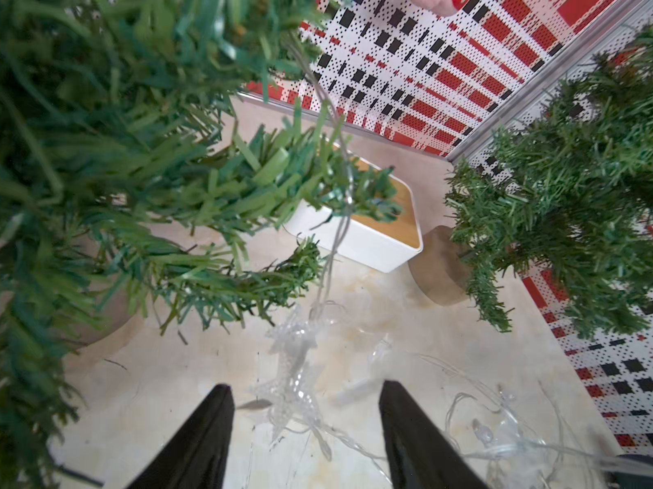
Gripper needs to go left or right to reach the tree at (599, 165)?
right
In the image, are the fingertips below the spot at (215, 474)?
no
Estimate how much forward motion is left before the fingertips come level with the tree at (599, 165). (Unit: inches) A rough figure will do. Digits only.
7
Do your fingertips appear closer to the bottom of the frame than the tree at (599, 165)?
yes
